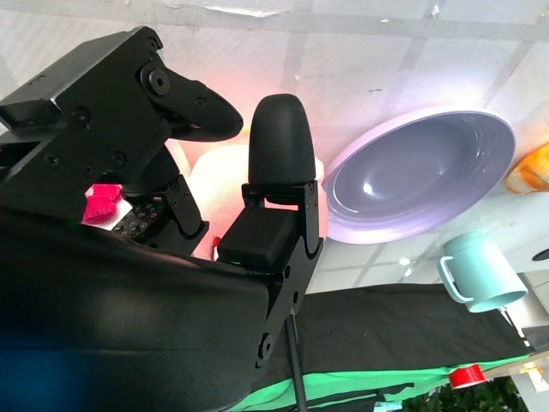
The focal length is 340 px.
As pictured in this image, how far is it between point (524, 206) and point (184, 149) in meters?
0.46

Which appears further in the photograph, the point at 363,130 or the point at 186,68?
the point at 363,130

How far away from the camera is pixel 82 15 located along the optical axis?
180mm

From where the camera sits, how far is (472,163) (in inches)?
13.02

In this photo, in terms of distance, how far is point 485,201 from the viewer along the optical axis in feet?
1.41

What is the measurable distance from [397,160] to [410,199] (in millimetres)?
75

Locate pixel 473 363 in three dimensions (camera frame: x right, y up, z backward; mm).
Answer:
(569, -450, -970)

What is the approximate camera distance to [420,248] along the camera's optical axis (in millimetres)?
513

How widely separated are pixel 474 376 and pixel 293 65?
111.5 cm

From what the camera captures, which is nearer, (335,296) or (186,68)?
(186,68)

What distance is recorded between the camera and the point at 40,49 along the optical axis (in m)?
0.19

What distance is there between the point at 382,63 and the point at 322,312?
755 mm

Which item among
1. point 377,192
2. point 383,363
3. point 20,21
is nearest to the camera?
point 20,21

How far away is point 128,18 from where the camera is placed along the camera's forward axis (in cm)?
18.6

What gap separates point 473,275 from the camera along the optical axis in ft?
1.53

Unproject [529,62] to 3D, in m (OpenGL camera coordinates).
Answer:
(0.201, 0.116, -0.266)

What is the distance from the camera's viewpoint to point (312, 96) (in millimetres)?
254

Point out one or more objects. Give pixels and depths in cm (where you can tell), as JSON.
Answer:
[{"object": "plate", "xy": [412, 180], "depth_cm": 36.0}, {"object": "doll", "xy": [215, 172]}]
